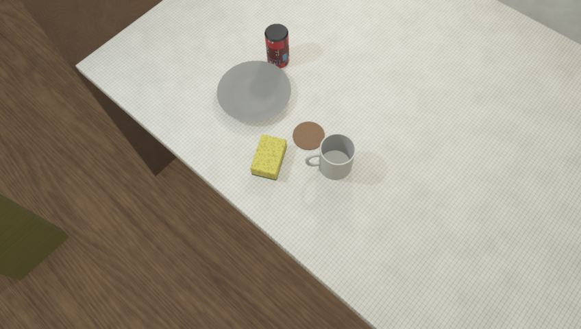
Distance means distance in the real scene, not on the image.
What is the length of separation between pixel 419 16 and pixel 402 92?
0.985ft

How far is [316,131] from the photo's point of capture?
1.15m

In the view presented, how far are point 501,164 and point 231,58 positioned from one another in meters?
0.81

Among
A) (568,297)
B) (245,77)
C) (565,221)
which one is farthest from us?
(245,77)

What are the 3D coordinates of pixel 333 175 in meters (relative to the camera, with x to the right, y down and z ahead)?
(0.108, 0.027, 1.066)

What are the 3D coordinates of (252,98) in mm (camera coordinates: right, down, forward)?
(-109, -189, 1203)

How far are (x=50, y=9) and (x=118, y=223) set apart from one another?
1.05m

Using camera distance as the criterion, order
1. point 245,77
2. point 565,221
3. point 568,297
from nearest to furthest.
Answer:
1. point 568,297
2. point 565,221
3. point 245,77

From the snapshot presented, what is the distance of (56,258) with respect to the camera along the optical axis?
72.42 inches

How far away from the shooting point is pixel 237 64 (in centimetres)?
126.2

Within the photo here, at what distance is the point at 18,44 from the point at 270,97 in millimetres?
1942

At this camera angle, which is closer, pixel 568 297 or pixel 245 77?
pixel 568 297

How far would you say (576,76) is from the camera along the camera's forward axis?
3.990 feet

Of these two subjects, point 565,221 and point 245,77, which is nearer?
point 565,221

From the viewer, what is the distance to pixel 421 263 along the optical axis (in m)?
1.00

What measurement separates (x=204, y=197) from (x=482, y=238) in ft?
4.16

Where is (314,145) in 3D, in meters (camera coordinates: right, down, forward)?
(0.065, -0.051, 1.133)

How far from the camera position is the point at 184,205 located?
1.93 m

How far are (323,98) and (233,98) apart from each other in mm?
256

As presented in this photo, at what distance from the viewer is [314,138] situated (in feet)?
3.75

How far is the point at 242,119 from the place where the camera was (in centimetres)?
115.1

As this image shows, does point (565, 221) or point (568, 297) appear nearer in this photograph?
point (568, 297)

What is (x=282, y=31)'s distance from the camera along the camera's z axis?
1154mm
